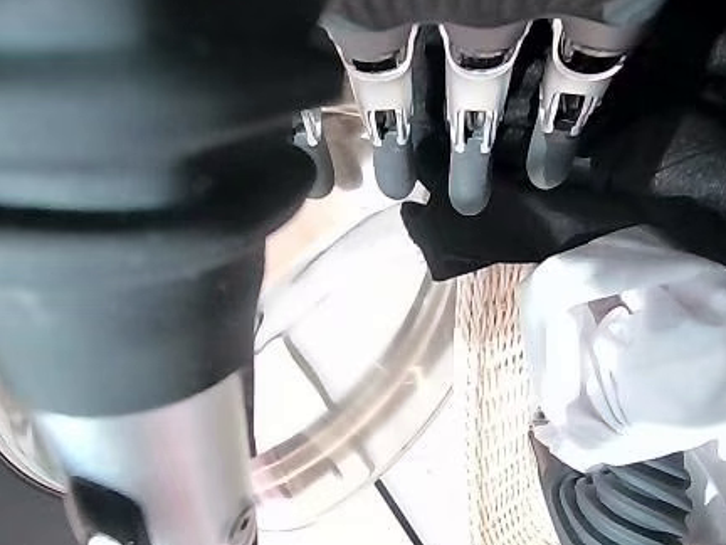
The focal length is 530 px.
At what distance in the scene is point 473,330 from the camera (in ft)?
1.02

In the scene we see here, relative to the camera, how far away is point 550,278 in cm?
17.8

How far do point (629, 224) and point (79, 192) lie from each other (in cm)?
16.9

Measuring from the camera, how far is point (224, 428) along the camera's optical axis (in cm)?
7.2

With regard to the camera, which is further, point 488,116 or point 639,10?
point 488,116

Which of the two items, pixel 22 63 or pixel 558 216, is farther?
pixel 558 216

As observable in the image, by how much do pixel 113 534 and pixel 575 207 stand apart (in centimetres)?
16.0

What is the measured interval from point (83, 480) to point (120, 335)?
2.4cm

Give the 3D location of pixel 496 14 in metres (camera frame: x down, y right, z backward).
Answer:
(-0.035, 0.019, -0.076)

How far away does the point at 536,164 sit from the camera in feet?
0.49

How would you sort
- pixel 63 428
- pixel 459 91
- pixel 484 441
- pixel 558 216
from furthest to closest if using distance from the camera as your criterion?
1. pixel 484 441
2. pixel 558 216
3. pixel 459 91
4. pixel 63 428

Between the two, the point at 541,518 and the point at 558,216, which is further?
the point at 541,518

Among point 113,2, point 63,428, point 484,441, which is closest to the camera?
point 113,2

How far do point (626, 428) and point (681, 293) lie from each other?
0.160 ft

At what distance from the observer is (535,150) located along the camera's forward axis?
0.15 m

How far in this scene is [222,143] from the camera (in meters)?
0.06

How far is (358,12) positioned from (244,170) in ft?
0.10

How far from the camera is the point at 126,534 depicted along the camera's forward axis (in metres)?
0.07

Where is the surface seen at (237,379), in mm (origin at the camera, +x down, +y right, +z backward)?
(14, -17, -71)

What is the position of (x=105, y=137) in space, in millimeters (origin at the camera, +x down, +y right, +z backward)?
(-12, -22, -49)

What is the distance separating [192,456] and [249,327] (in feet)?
0.06

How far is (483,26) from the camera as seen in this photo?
0.08m

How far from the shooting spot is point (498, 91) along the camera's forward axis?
0.12m
